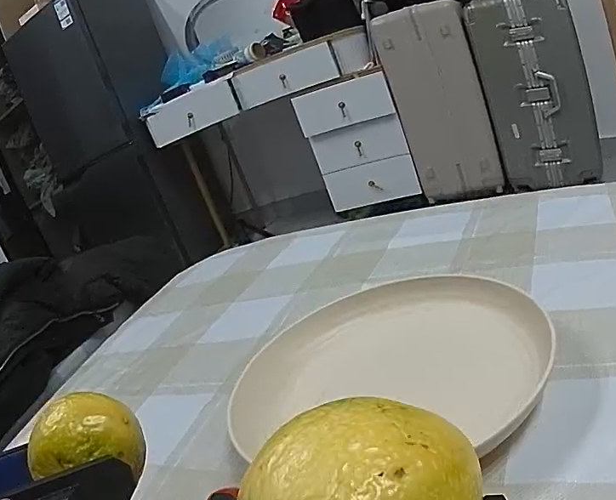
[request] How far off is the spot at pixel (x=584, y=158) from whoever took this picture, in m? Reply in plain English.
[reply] Approximately 1.57 m.
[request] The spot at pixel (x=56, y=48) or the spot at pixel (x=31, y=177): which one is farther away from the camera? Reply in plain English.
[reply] My answer is the spot at pixel (x=31, y=177).
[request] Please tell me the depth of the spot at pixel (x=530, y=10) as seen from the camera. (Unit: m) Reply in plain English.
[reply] It's about 1.46 m away.
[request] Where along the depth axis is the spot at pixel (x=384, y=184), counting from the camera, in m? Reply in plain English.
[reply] The camera is 1.91 m from the spot at pixel (x=384, y=184).
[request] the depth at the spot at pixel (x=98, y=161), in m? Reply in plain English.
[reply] The depth is 2.29 m.
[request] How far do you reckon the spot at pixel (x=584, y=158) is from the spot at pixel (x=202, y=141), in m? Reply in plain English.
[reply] Around 1.69 m, point to point.
